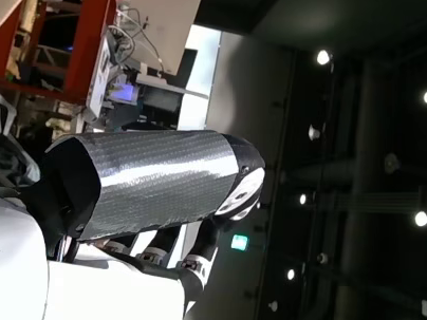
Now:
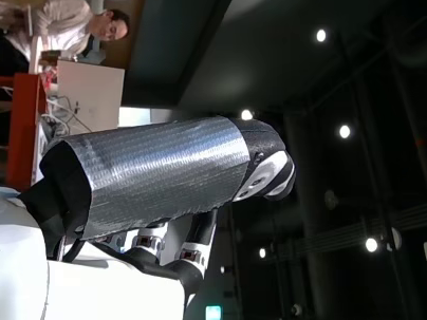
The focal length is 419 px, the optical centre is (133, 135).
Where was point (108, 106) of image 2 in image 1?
[178, 26]
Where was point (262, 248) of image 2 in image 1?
[303, 194]
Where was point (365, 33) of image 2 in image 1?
out of view
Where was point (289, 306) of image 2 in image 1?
[315, 254]
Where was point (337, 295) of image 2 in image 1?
[368, 255]
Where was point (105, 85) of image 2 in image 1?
[178, 4]
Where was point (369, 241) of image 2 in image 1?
[420, 214]
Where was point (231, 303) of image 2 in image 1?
[259, 238]
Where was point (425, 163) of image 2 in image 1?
out of view
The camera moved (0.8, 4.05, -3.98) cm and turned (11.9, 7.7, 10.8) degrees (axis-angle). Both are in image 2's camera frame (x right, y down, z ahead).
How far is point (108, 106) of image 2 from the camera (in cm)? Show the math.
In image 1: (178, 26)
Lens distortion: small
Corrected for the turn = (178, 26) rotated by (-11.9, -7.7, -10.8) degrees = (109, 114)
Disparity in y = 114 - 106 = 8 px, too small to triangulate
Estimated depth ≈ 199.8 cm
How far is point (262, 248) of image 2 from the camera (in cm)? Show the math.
In image 1: (303, 194)
Lens distortion: small
Corrected for the turn = (303, 194) rotated by (-11.9, -7.7, -10.8) degrees = (262, 253)
Disparity in y = 253 - 248 = 5 px, too small to triangulate
Estimated depth ≈ 539.3 cm
